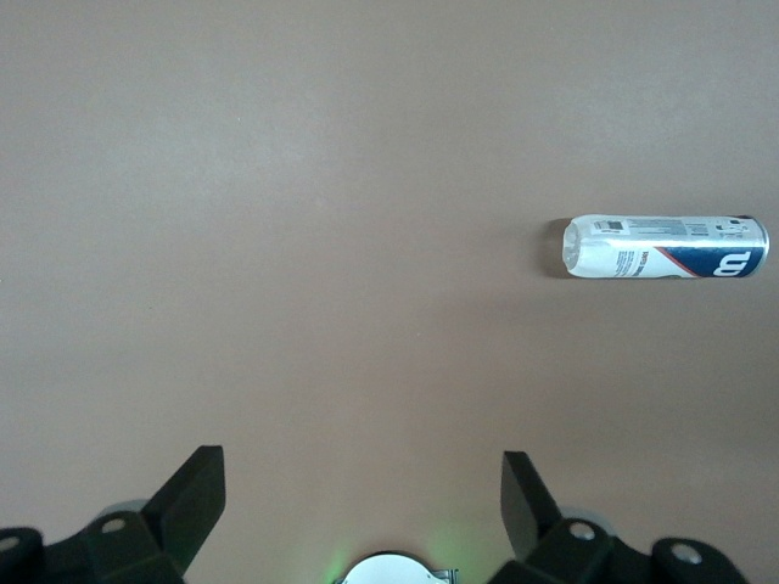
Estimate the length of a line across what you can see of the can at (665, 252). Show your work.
True span ~ 6.9 cm
Endpoints: (665, 217), (665, 276)
Apparent span = 276 - 217 = 59 px
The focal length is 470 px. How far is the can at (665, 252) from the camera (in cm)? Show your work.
Depth = focal length * true span / apparent span = 470 * 6.9 / 59 = 55.0 cm
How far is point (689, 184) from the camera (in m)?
0.589
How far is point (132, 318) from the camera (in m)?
0.625
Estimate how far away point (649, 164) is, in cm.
58.3
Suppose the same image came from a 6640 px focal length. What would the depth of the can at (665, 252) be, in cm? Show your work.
Depth = focal length * true span / apparent span = 6640 * 6.9 / 59 = 776.5 cm
